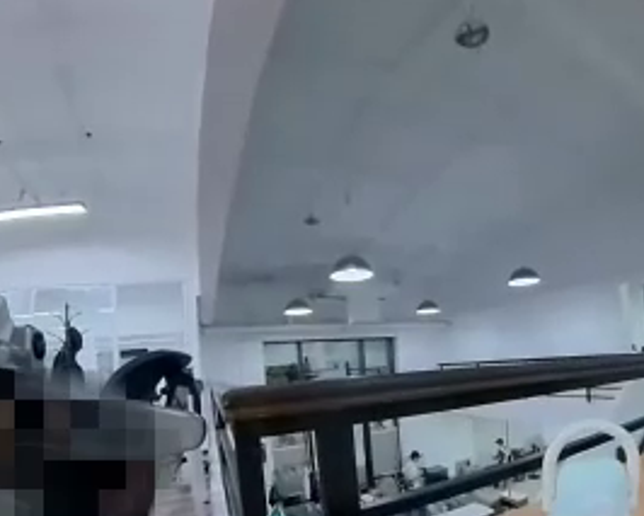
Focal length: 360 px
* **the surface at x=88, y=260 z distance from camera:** 4.61 m
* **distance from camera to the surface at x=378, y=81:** 3.31 m
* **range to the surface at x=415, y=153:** 4.37 m
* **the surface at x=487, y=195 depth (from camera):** 5.15 m
